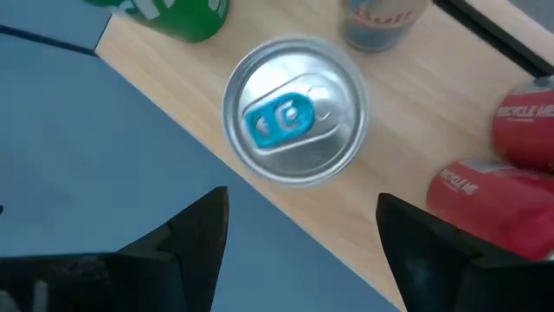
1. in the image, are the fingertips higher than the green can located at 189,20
no
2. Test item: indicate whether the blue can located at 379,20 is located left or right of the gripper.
right
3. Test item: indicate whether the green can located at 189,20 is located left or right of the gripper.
left
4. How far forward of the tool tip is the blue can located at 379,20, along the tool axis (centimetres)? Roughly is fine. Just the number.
5
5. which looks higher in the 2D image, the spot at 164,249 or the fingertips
the fingertips
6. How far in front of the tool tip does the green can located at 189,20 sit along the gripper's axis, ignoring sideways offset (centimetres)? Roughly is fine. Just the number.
11
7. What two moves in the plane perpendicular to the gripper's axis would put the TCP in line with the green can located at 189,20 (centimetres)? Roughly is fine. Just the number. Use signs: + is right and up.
[-7, 8]
